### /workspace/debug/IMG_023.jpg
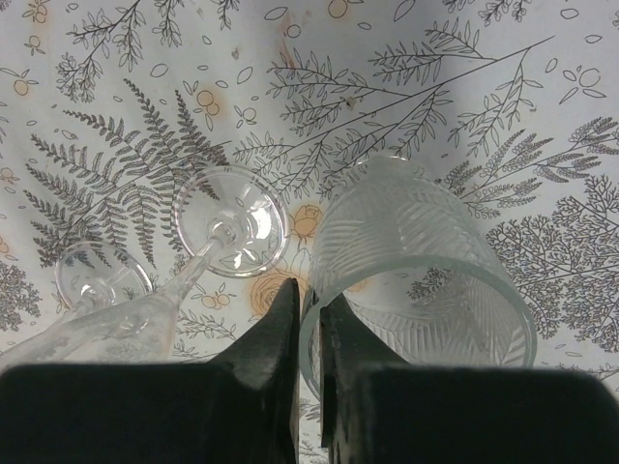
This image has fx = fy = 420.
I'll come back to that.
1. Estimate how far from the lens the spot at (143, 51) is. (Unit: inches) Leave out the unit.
8.3
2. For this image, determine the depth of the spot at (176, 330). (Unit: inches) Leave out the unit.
11.1
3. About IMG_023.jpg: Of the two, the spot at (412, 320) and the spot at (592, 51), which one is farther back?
spot at (412, 320)
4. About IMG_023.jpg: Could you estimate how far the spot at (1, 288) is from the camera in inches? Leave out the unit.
11.5
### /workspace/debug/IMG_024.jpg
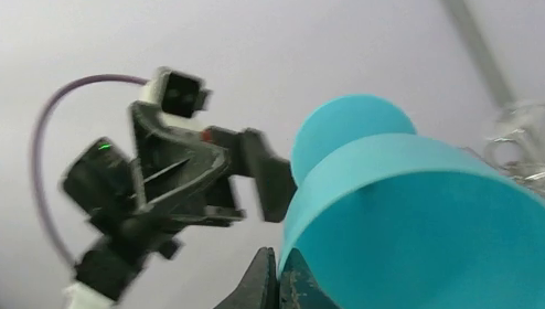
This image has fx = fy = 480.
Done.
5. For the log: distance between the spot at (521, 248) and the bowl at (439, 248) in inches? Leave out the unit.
1.1
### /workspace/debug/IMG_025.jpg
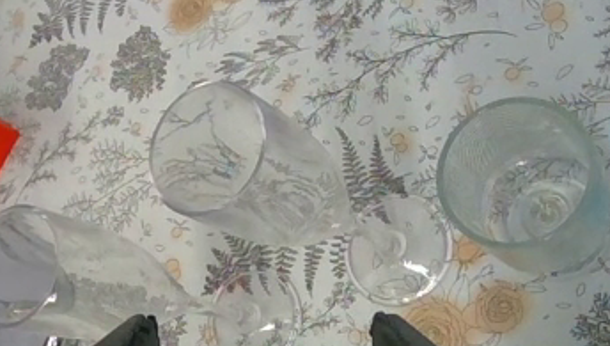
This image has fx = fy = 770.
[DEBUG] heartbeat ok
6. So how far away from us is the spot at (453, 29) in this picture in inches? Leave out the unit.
19.4
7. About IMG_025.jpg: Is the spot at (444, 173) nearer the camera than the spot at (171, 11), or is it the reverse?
spot at (444, 173)
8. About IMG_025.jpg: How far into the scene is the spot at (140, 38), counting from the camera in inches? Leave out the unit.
24.1
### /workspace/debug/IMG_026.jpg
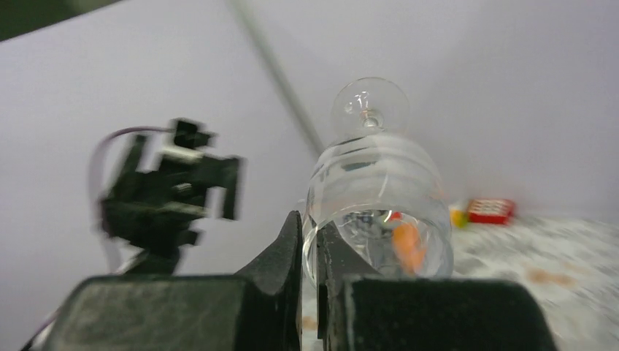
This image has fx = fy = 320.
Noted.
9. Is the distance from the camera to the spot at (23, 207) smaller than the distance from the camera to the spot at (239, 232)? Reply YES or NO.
YES
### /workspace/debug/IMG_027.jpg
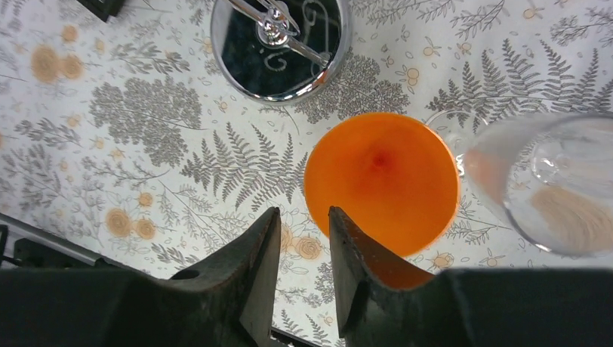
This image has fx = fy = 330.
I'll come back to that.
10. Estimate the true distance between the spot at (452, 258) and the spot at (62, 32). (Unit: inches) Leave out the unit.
20.7
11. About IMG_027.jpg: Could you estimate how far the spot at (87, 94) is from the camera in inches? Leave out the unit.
15.8
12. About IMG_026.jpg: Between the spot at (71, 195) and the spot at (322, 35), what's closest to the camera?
spot at (71, 195)
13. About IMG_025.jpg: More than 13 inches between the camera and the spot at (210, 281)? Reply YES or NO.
YES
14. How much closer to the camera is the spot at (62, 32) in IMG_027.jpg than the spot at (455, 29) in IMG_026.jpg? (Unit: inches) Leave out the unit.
9.9
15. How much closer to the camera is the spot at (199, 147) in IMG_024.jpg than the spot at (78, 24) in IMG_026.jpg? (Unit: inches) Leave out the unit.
15.8
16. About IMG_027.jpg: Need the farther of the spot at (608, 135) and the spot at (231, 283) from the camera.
spot at (608, 135)
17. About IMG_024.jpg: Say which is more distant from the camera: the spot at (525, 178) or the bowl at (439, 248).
spot at (525, 178)
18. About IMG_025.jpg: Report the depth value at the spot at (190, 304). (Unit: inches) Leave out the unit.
20.5
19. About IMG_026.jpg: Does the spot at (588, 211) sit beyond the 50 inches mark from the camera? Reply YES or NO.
NO
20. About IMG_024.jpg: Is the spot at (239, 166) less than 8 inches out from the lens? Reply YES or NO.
NO
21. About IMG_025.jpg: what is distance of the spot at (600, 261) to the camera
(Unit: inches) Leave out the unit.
16.3
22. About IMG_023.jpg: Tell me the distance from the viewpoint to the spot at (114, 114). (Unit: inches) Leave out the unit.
8.9
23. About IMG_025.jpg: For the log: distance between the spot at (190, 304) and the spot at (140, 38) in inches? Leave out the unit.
8.8
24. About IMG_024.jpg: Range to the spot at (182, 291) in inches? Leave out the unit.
34.4
